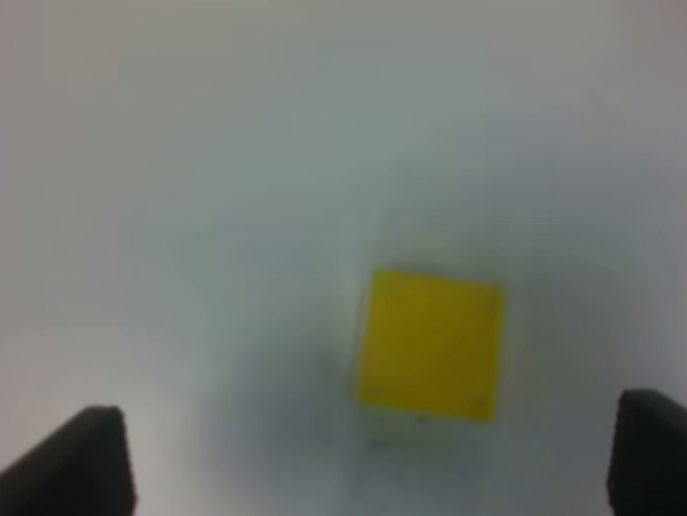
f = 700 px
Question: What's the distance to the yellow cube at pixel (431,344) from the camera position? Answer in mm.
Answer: about 201 mm

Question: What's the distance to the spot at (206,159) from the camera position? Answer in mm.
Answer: about 248 mm

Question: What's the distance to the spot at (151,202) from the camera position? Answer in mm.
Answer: about 244 mm

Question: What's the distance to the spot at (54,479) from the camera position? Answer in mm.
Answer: about 103 mm

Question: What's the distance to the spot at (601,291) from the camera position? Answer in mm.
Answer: about 248 mm

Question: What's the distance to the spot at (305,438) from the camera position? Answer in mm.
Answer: about 234 mm

